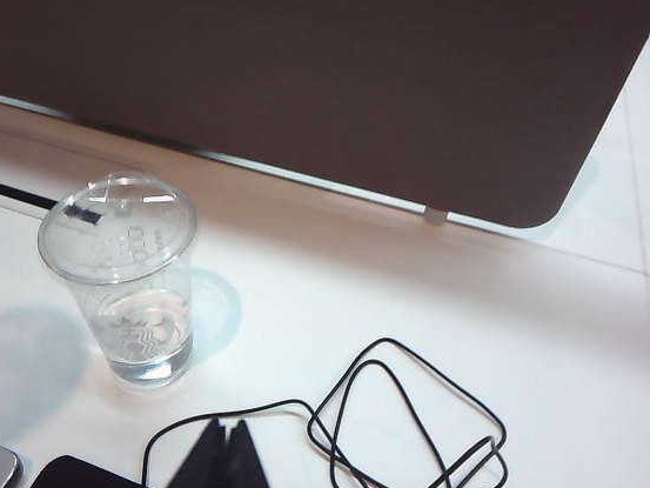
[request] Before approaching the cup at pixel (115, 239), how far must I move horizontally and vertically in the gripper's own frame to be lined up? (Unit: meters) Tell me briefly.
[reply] You'd move 0.10 m left and 0.09 m down.
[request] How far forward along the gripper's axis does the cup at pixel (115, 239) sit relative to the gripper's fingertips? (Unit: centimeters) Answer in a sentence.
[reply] The remaining forward travel before the fingers are even with the cup at pixel (115, 239) is 21 cm.
